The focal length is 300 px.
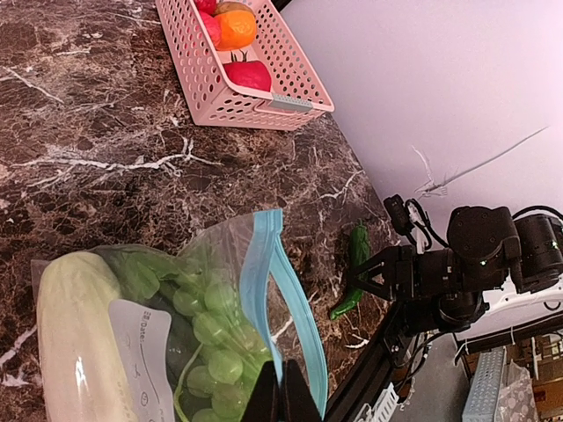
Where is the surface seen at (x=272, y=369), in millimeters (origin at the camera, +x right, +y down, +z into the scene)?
(0, 47, 82)

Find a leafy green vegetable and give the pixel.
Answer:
[136, 273]

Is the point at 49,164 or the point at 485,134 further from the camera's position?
the point at 485,134

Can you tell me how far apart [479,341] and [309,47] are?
0.858m

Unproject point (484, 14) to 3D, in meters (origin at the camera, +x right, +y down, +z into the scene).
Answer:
(0.425, -0.399, 0.413)

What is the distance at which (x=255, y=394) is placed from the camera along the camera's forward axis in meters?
0.070

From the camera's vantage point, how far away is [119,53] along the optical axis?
30.6 cm

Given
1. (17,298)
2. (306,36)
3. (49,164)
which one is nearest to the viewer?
(17,298)

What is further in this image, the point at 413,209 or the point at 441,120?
the point at 441,120

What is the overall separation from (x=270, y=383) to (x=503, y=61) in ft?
2.200

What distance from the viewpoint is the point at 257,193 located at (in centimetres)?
37.2

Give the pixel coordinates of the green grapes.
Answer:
(215, 331)

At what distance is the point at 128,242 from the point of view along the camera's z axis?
0.790ft

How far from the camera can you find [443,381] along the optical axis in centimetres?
51.7

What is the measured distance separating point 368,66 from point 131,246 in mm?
615

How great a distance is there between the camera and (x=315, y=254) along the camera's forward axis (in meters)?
0.398

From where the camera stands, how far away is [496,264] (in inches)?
9.51

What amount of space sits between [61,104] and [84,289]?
0.664ft

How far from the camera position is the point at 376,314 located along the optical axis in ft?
1.442

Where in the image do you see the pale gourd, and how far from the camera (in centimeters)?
(75, 333), 13.5 centimeters

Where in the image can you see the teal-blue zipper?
[264, 264]
